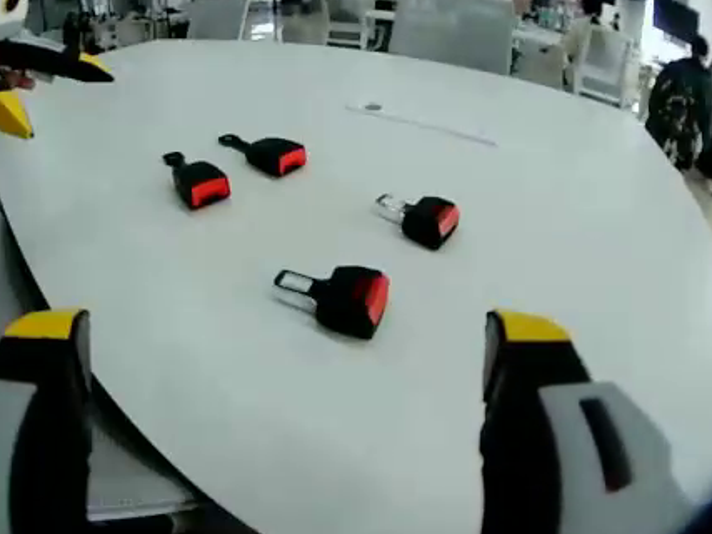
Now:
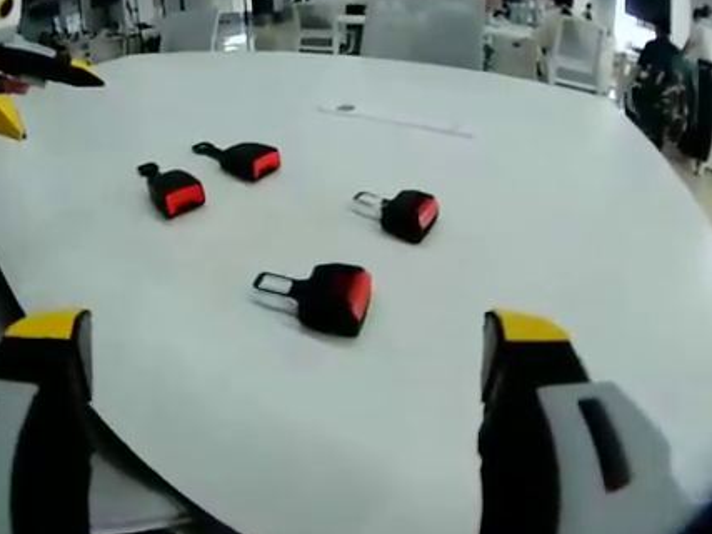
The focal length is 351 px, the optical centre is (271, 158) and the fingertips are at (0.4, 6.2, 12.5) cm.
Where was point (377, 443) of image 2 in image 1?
[383, 444]
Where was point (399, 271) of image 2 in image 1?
[417, 276]
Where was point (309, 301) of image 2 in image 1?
[327, 301]
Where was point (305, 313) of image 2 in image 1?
[323, 313]
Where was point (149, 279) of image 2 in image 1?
[171, 270]
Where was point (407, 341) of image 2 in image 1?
[419, 346]
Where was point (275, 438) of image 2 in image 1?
[286, 434]
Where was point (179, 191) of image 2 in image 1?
[204, 183]
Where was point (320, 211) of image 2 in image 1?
[343, 211]
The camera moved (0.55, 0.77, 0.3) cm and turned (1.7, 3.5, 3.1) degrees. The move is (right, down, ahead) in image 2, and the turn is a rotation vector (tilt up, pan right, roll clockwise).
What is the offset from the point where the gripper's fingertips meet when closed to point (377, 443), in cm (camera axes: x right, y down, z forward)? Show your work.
Match in image 1: (383, 444)
Lens distortion: too large to triangulate
Estimated depth: about 14.0 cm
Right of the camera: about 5.9 cm
Down from the camera: about 15.8 cm
From the fingertips = (right, down, depth) - fingertips = (5.9, 15.8, 14.0) - (0.4, 6.2, 12.5) = (5.5, 9.6, 1.5) cm
Would closing now pinch that exact spot? no
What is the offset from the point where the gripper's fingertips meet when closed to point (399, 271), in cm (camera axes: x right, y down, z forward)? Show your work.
Match in image 1: (417, 276)
Lens distortion: too large to triangulate
Estimated depth: about 26.6 cm
Right of the camera: about 10.6 cm
Down from the camera: about 9.3 cm
From the fingertips = (right, down, depth) - fingertips = (10.6, 9.3, 26.6) - (0.4, 6.2, 12.5) = (10.2, 3.1, 14.1) cm
Would closing now pinch that exact spot? no
